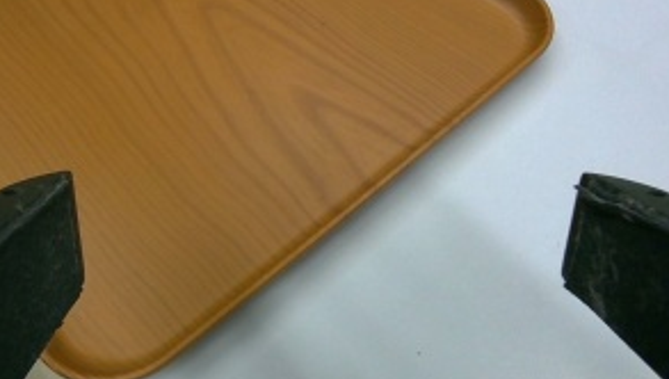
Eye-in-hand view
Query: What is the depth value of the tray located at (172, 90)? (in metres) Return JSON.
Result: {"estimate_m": 0.224}
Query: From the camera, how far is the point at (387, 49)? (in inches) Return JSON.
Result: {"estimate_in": 9.5}
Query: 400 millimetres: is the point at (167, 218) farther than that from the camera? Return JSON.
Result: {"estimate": false}
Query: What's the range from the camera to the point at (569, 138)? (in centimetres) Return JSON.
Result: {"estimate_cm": 22.3}
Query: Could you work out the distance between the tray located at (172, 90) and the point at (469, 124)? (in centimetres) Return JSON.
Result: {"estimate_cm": 13.6}
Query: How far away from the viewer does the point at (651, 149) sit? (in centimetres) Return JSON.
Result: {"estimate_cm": 22.1}
